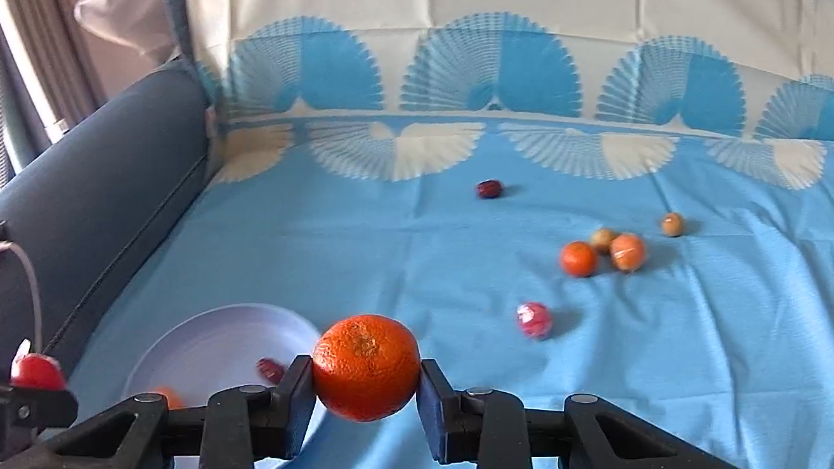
- the small orange fruit seen at 365,363 width, estimated: 31mm
- the red fruit seen at 34,369 distance from lens: 183mm
